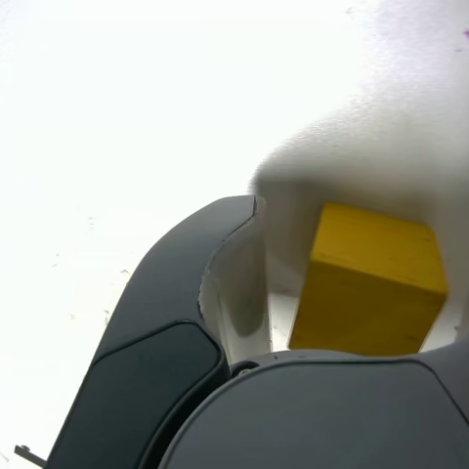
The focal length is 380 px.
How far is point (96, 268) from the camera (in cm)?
19.7
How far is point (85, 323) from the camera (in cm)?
22.4
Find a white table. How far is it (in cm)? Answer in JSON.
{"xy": [98, 147], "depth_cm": 15.9}
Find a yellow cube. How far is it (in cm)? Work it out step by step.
Pixel: (370, 283)
Edge pixels: (307, 273), (442, 306)
Size in pixels = sqrt((442 - 307)^2 + (306 - 273)^2) = 139 px
True size: about 4.0 cm
Distance from the camera = focal length * true size / size in pixels = 380 * 4.0 / 139 = 10.9 cm
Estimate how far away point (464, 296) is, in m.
0.149
